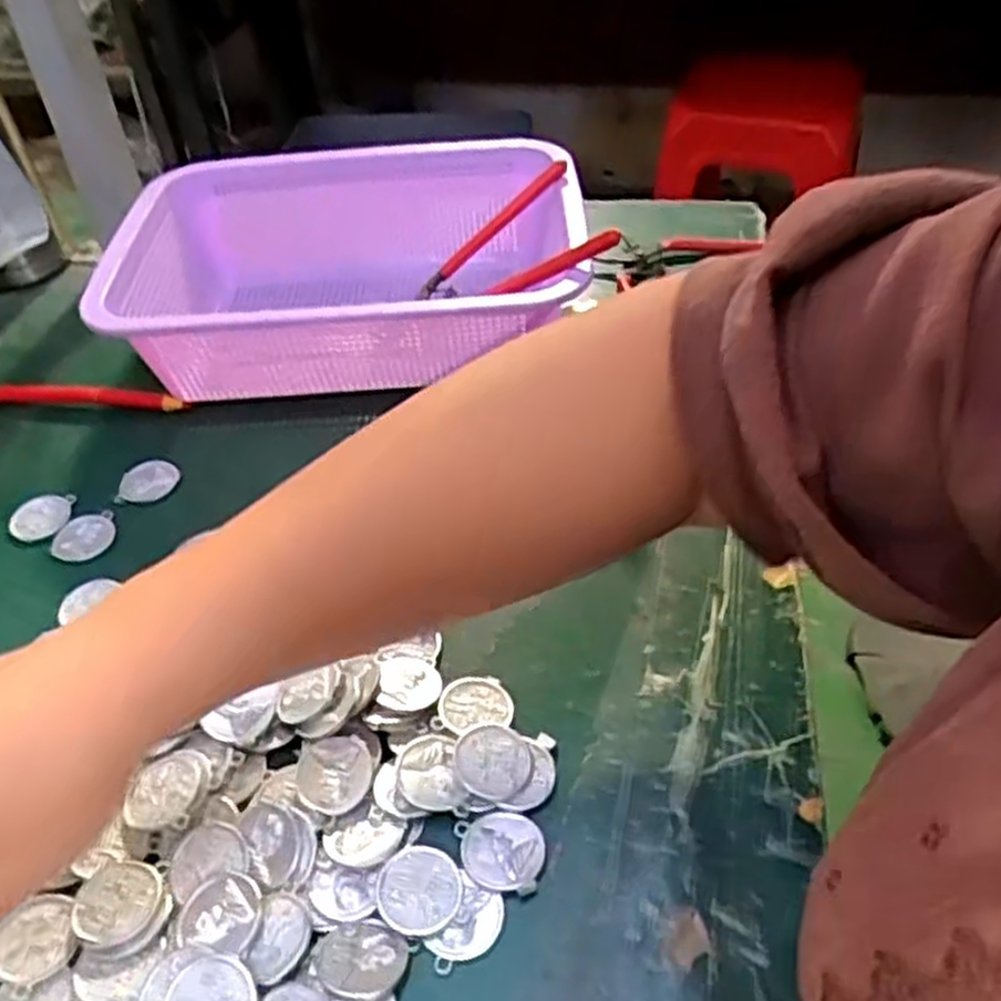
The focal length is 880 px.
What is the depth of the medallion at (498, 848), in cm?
31.2
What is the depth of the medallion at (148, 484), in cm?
47.0
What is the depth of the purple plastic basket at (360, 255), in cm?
52.7
